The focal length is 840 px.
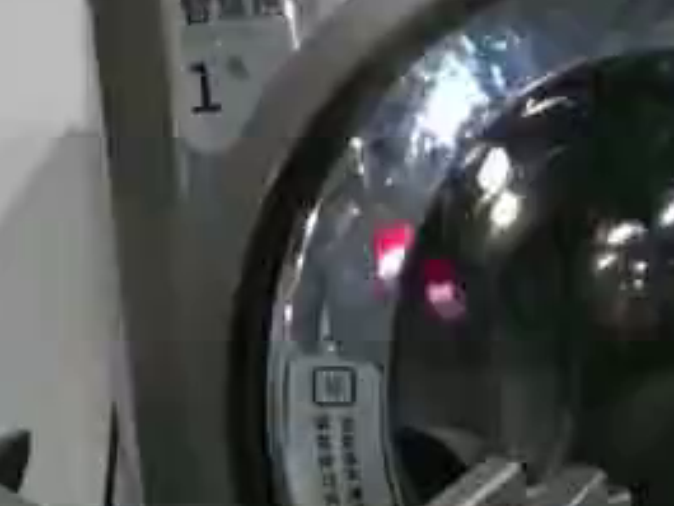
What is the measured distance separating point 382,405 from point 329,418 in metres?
0.032

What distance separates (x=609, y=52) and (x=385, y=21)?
14.3cm

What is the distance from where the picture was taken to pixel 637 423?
0.614 metres

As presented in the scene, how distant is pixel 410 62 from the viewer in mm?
542

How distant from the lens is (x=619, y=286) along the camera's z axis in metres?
0.609

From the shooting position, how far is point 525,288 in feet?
1.951

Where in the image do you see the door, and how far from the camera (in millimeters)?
[319, 283], 509 millimeters

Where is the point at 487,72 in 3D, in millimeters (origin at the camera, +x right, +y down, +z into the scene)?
(91, -113, 552)

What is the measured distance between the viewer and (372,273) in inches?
20.31

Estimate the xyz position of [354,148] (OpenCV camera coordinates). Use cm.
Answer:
(0.9, -6.4, 52.3)

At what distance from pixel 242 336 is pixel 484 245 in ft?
0.575

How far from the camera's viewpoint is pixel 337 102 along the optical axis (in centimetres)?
54.0

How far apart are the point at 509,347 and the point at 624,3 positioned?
0.767 feet

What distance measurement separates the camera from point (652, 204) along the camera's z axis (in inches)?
24.23

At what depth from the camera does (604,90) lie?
0.583 m
